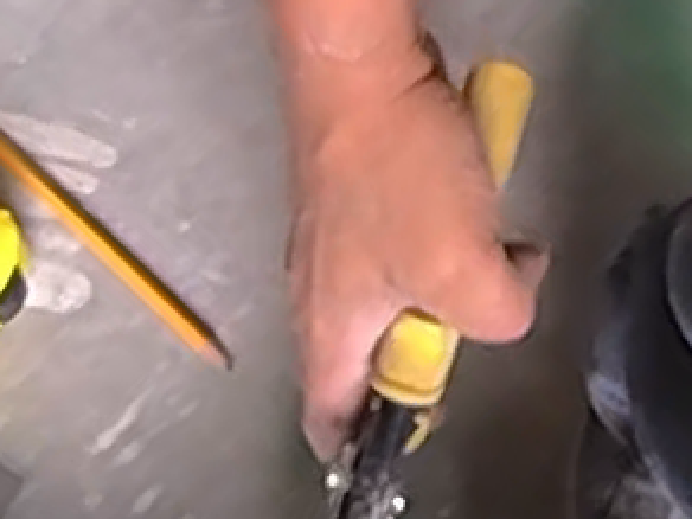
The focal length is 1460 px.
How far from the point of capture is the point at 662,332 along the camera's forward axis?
423 millimetres

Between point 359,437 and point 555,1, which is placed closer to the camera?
point 359,437

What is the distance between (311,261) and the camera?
0.442 meters

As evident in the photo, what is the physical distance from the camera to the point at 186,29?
2.115ft

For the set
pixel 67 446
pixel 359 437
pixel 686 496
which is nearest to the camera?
pixel 686 496

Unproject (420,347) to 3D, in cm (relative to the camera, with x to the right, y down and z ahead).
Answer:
(2.2, 2.6, 44.2)

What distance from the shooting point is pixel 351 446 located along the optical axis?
1.588 ft

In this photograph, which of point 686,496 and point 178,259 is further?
point 178,259

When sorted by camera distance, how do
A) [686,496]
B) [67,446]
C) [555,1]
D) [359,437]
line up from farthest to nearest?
[555,1] > [67,446] > [359,437] > [686,496]

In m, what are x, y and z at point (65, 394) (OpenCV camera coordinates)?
(-0.111, 0.053, 0.571)

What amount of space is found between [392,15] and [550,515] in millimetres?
230

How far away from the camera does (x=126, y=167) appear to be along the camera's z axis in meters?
0.615

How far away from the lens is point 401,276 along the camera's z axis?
16.49 inches

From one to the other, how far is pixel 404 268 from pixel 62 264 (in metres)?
0.221

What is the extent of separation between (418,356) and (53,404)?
18.7 cm

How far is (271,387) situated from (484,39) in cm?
19.1

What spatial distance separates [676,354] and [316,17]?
138mm

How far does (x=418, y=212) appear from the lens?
0.412m

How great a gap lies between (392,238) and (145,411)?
19.0cm

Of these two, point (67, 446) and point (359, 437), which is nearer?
point (359, 437)

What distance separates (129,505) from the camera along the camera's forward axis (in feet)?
1.814

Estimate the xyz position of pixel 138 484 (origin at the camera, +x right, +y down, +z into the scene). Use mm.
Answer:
(-80, 87, 557)

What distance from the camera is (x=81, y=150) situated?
61.7cm
